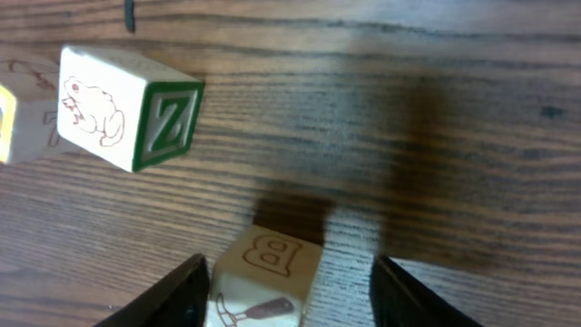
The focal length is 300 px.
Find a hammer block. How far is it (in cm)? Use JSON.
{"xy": [265, 269], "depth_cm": 9.3}
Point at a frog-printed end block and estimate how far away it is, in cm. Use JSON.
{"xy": [172, 98], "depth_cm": 9.6}
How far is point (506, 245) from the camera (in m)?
0.091
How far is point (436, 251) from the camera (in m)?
0.098
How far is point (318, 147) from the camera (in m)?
0.102
